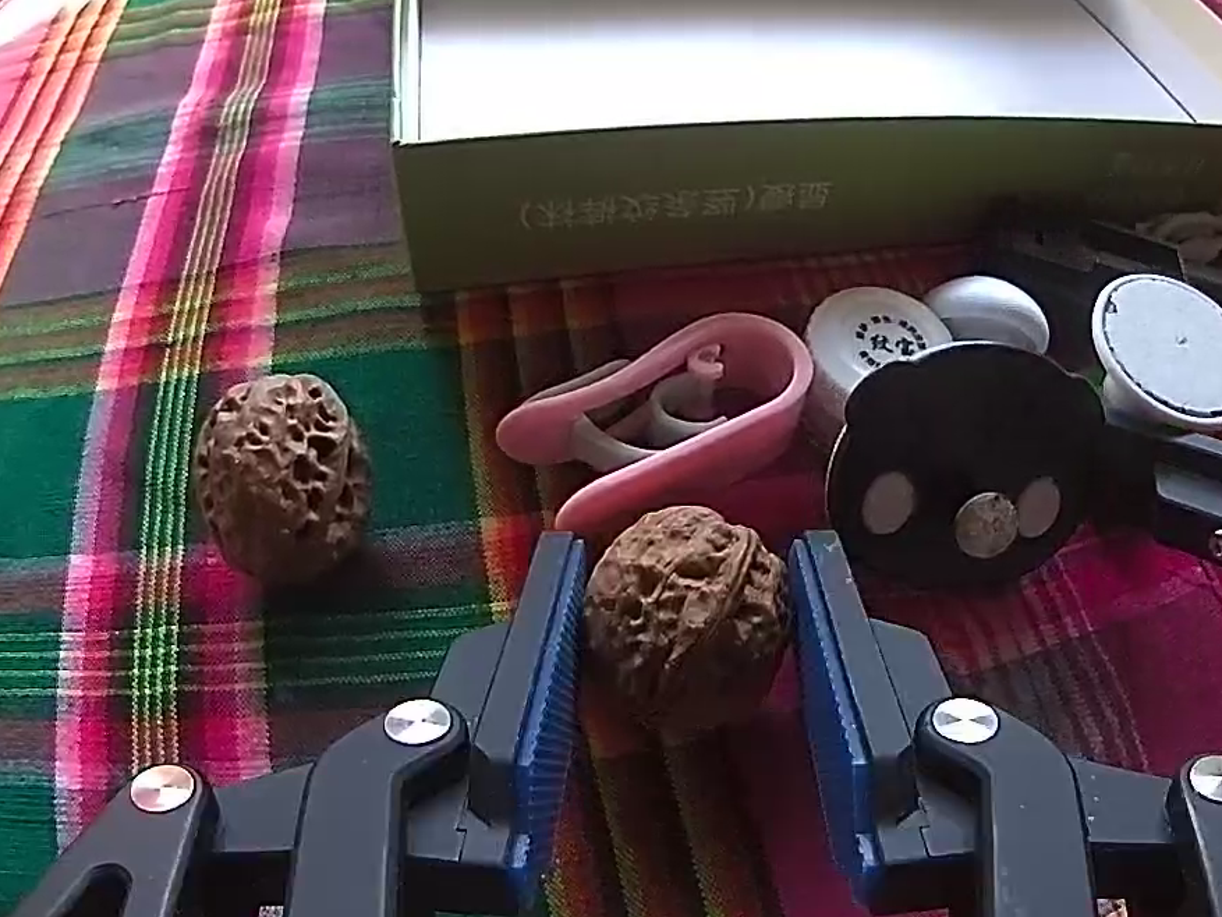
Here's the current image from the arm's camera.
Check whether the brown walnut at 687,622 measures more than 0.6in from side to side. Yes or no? yes
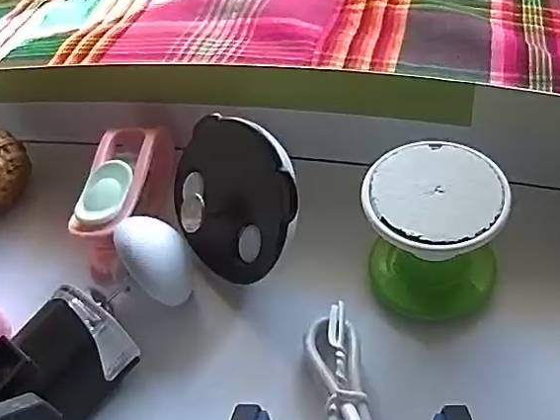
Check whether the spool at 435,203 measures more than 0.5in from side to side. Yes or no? yes
